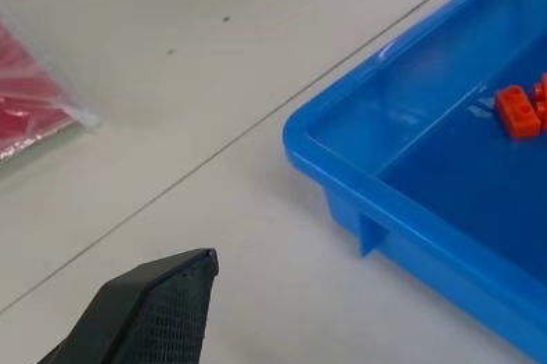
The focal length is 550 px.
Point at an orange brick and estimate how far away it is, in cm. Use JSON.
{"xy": [515, 112], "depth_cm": 27.3}
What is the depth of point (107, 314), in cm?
7.1
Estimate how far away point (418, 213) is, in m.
0.200
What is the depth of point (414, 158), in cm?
27.6
